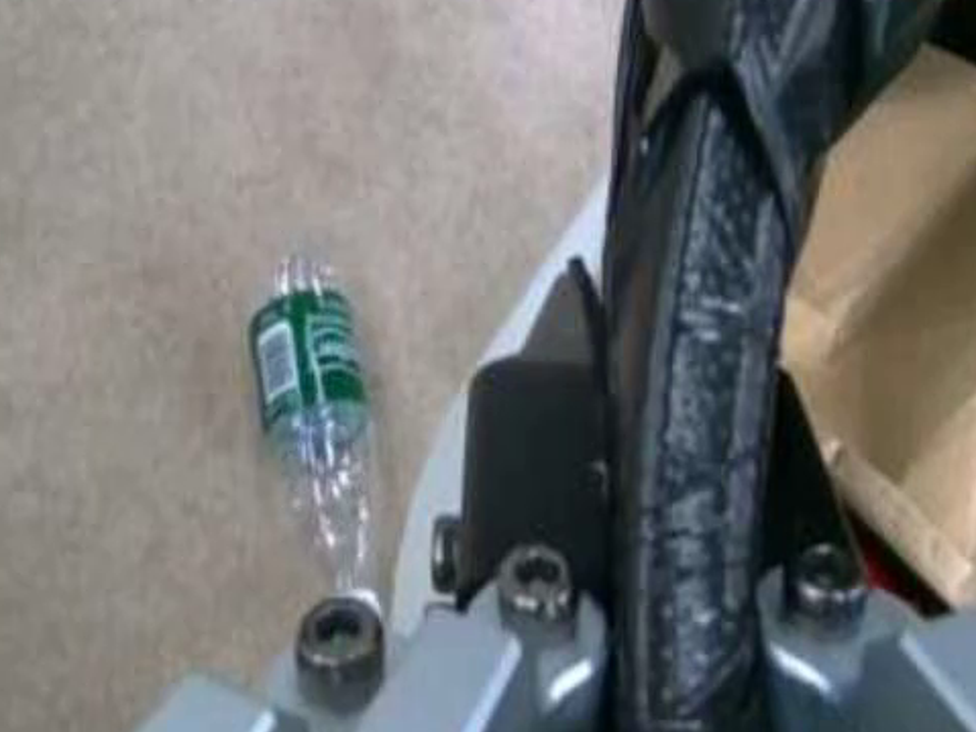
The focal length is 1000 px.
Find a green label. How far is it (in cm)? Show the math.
Position in the image: (304, 331)
Opposite edges: (253, 365), (355, 348)
Apparent size = √((355 - 253)² + (365 - 348)²) = 103 px
Actual size ≈ 5.7 cm
Distance = focal length × actual size / apparent size = 1000 × 5.7 / 103 = 55.3 cm
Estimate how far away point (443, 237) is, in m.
0.700
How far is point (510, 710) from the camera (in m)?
0.077
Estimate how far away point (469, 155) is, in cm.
74.4
